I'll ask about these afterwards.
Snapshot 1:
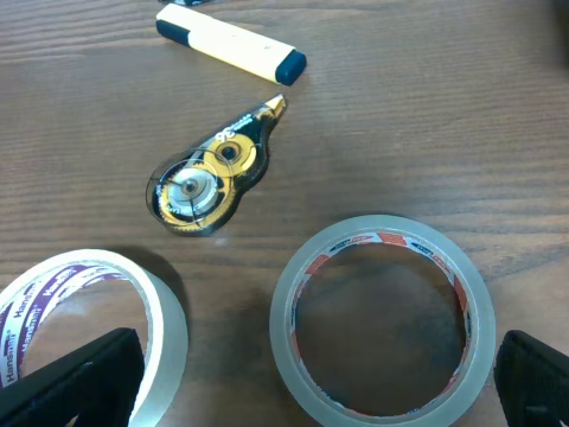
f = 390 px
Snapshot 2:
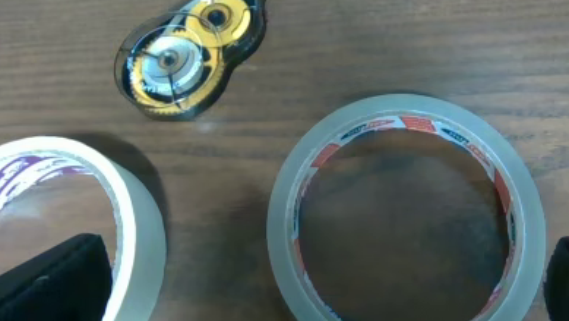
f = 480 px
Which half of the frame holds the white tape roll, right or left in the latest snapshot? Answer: right
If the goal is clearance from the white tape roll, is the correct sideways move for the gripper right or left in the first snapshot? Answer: left
